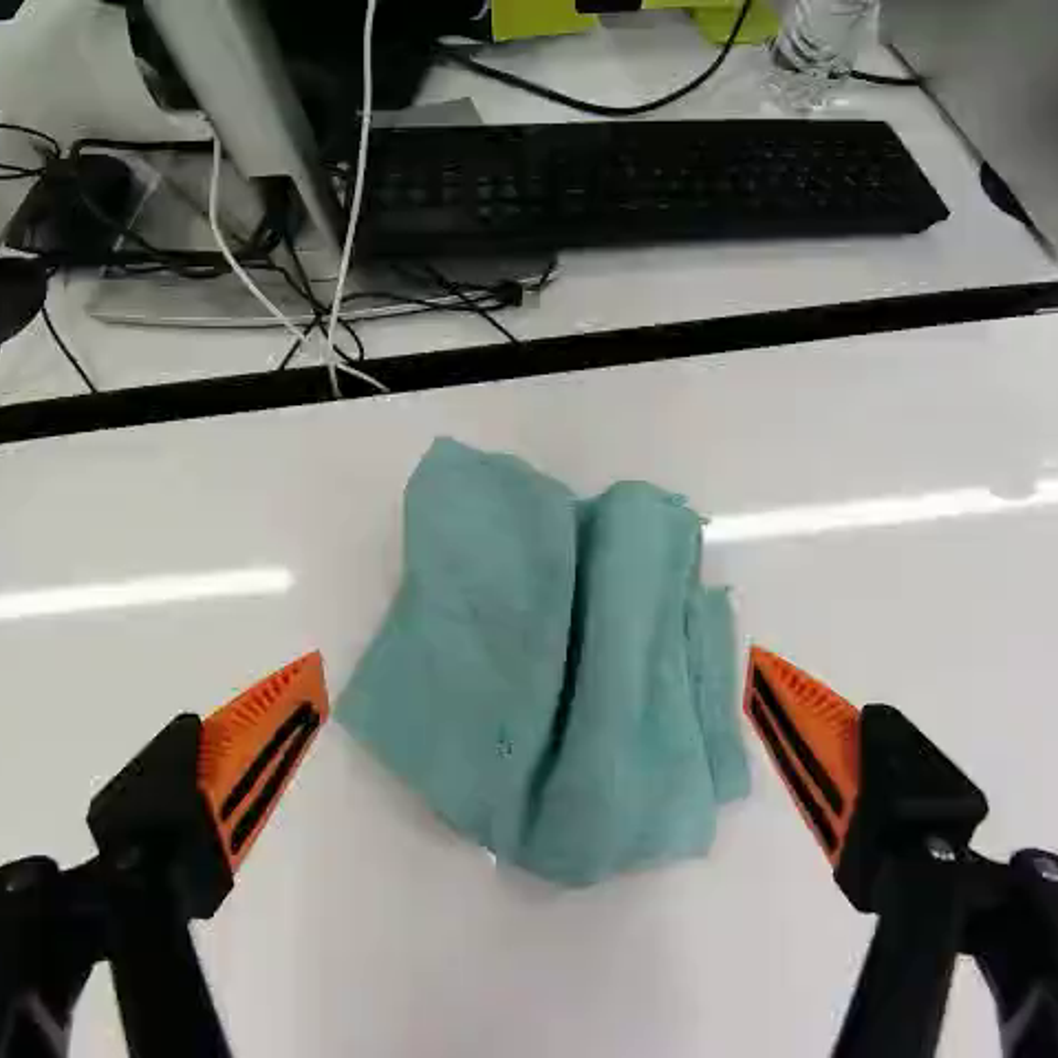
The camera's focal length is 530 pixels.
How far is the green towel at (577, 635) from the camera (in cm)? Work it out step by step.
True size ≈ 20.7 cm
Endpoints: (507, 861), (625, 484)
Size in pixels = √((625 - 507)² + (861 - 484)²) = 395 px
Distance = focal length · true size / size in pixels = 530 · 20.7 / 395 = 27.8 cm
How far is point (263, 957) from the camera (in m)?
0.252
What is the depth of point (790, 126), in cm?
41.5
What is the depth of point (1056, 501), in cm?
33.7
